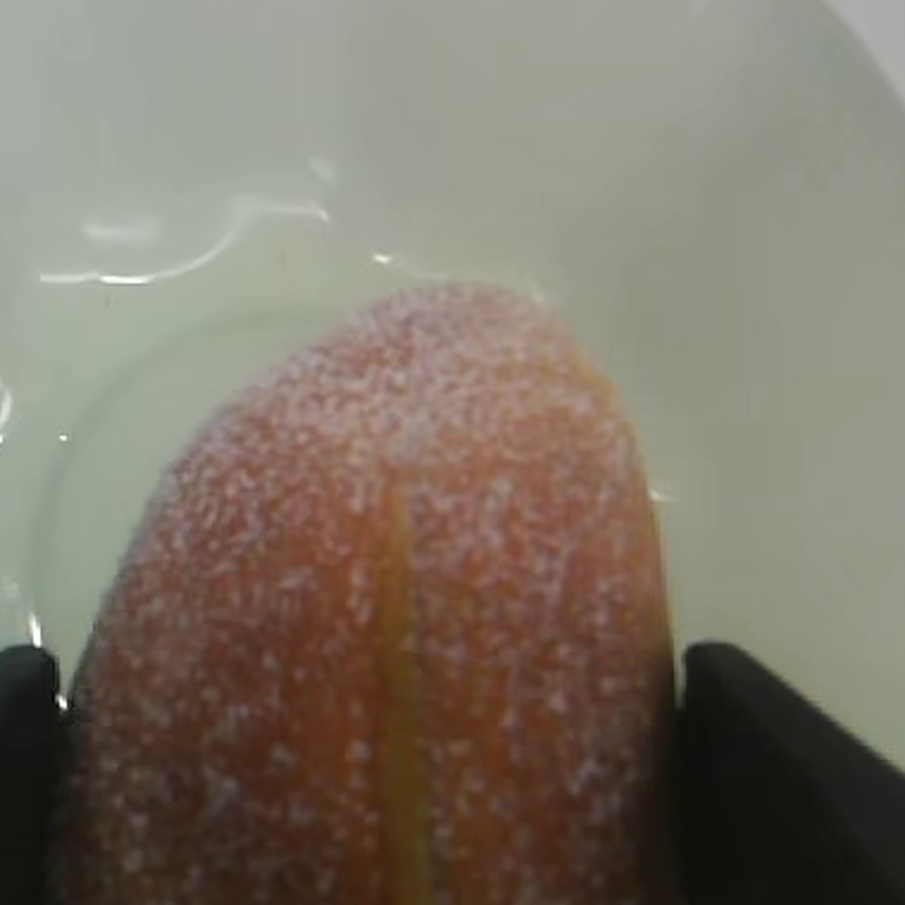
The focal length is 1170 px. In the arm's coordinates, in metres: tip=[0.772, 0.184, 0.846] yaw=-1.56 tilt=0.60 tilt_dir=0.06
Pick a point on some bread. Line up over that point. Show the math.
Bread: pixel (363, 799)
Where the gripper would land: (369, 729)
Gap right in the image ≈ 0.000 m
Gap up in the image ≈ -0.005 m
Image right, in the arm's axes = (cos(yaw), sin(yaw)) = (cos(-1.56), sin(-1.56)) = (0.011, -1.000)
Image up, in the arm's axes = (-sin(yaw), cos(yaw)) = (1.000, 0.011)
Move = gap right × image right + gap up × image up = 0.000 × (0.011, -1.000) + (-0.005) × (1.000, 0.011) = (-0.005, 0.000) m
New position = tip + move = (0.772, 0.184) + (-0.005, 0.000) = (0.767, 0.184) m
Distance to move = √((-0.005)² + 0.000²) = 0.005 m
Already lined up (within 0.02 m)? 0.005 < 0.02, so yes
